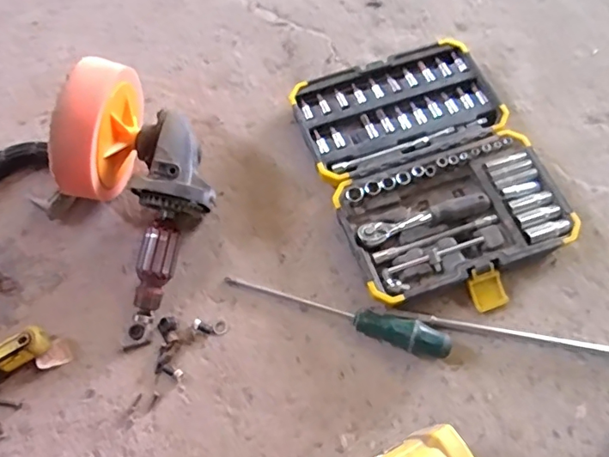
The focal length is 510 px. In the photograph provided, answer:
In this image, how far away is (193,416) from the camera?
510 millimetres

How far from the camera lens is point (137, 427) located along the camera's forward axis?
1.664 ft

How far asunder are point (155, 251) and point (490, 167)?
38.2 centimetres

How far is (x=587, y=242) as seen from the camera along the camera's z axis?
570 mm

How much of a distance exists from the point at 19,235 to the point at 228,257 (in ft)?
0.834

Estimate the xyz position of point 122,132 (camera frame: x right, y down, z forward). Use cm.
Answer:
(-19.7, -10.4, 54.6)

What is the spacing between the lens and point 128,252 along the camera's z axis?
23.01 inches

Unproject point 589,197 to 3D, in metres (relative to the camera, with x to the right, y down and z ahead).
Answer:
(0.329, -0.036, 0.592)

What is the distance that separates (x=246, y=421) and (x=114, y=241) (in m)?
0.256

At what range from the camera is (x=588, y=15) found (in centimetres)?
71.2

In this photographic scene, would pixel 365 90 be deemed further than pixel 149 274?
Yes

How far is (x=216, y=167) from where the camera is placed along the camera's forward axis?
636mm

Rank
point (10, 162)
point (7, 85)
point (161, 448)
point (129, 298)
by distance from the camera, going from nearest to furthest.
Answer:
1. point (161, 448)
2. point (129, 298)
3. point (10, 162)
4. point (7, 85)

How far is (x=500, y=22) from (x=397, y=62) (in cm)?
18.1

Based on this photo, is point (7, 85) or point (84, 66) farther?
point (7, 85)

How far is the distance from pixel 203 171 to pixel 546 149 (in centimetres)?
42.1

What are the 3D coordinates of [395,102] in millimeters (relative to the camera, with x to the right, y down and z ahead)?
(112, -155, 628)

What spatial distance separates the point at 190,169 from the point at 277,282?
153 mm

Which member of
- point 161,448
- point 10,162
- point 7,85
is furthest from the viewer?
point 7,85

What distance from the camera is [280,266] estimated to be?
0.567m

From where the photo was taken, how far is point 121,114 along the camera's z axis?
1.790ft

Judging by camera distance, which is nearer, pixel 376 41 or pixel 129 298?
pixel 129 298

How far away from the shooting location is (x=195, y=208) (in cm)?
54.9
